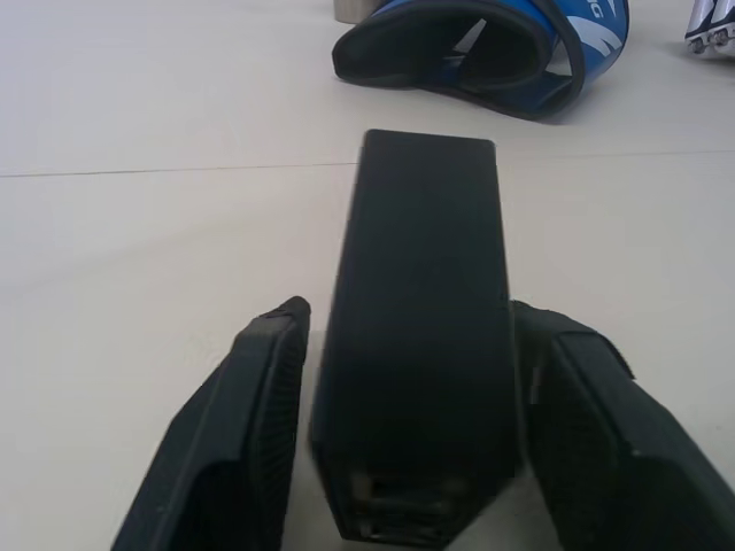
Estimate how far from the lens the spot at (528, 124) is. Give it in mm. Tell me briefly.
The spot at (528, 124) appears at a camera distance of 216mm.
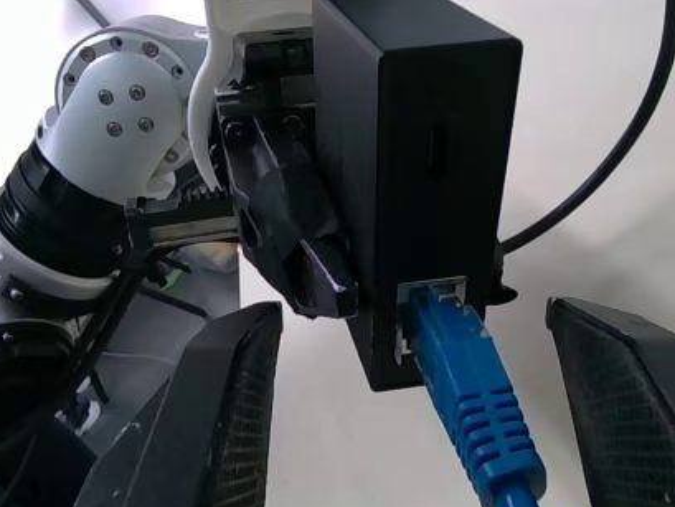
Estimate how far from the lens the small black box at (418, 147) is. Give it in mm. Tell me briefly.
The small black box at (418, 147) appears at a camera distance of 99mm.
